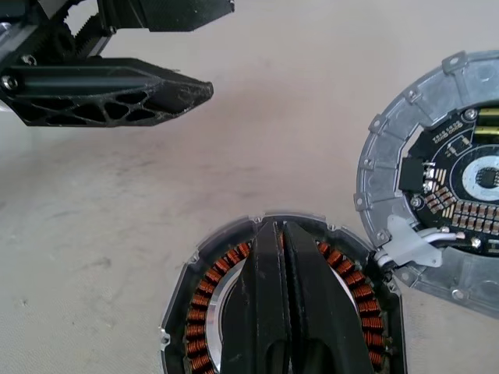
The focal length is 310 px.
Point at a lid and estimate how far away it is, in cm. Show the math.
Location: (426, 196)
Opposite edges: (426, 75), (426, 291)
Span in pixels = 291 - 75 = 216 px
Real span: about 7.5 cm
Depth = focal length * real span / span in pixels = 310 * 7.5 / 216 = 10.8 cm
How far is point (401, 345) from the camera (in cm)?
9.7
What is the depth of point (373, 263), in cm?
11.0
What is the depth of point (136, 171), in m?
0.204
